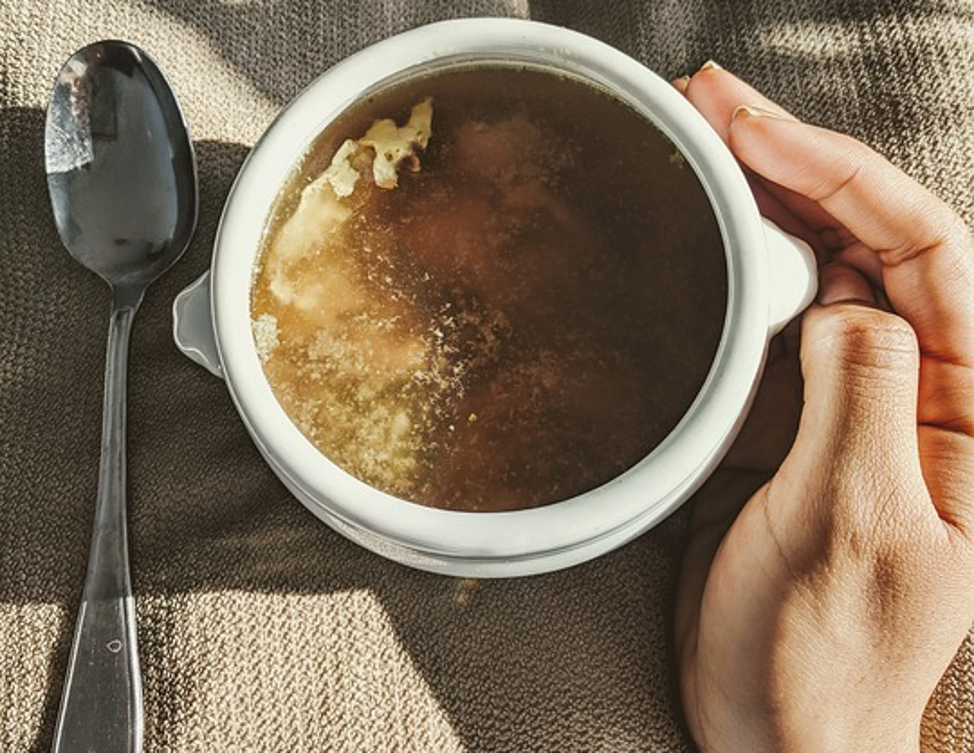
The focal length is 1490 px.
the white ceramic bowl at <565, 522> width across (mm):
125
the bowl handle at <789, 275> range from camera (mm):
358
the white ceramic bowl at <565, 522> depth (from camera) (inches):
12.9
